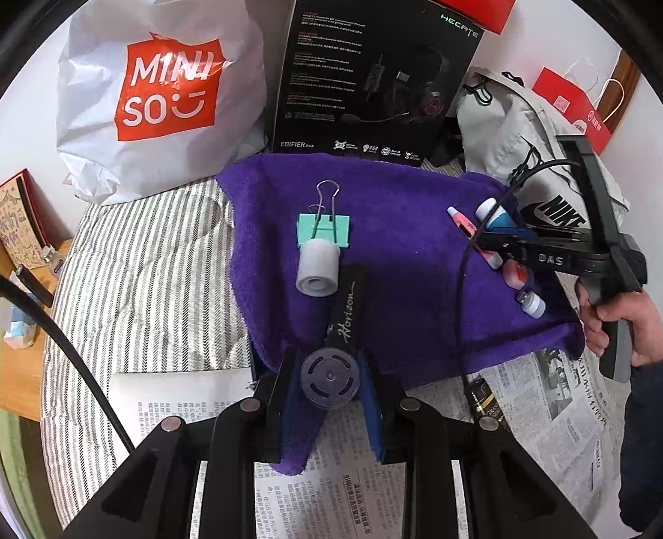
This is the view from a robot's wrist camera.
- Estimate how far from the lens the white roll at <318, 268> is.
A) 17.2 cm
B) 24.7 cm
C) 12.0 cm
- A
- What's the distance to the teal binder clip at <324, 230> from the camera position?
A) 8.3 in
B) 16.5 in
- A
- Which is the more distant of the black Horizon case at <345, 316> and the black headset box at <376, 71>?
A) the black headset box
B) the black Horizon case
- A
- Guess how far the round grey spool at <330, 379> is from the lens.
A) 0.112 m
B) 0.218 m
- A
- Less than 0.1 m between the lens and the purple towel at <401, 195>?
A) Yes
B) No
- B
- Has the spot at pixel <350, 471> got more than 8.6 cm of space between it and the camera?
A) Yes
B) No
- A
